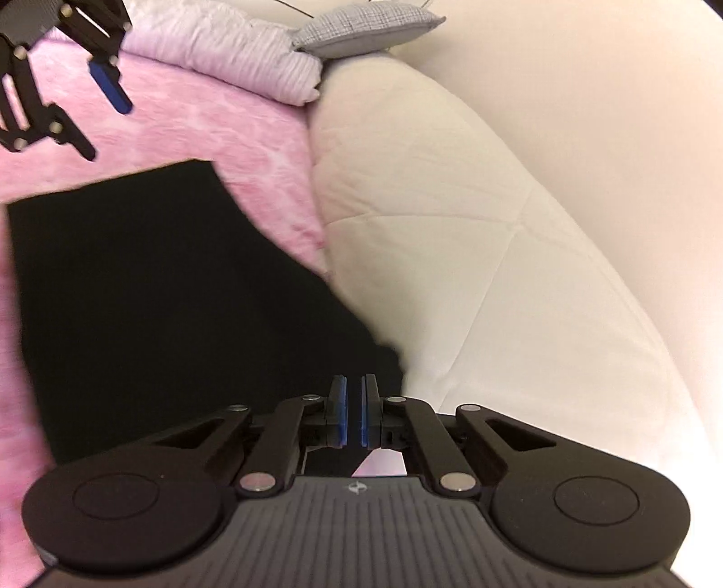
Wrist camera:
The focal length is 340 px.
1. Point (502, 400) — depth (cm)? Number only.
20.5
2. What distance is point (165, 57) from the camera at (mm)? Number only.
524
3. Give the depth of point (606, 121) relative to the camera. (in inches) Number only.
12.9
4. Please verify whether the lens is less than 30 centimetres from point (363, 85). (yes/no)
no
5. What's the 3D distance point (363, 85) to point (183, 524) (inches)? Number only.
27.7
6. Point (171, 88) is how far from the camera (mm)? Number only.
484
